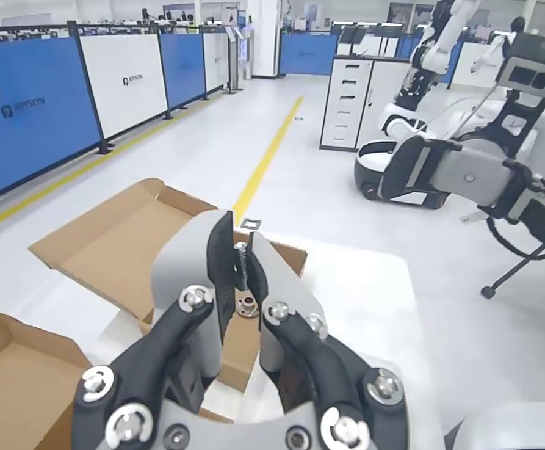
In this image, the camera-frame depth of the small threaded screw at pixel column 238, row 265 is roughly 125 millimeters.
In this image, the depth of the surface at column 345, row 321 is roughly 606 millimeters.
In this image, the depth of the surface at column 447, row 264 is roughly 1806 millimeters.
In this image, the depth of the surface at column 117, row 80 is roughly 2514 millimeters.
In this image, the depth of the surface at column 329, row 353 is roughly 80 millimeters.
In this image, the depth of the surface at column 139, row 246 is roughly 590 millimeters.
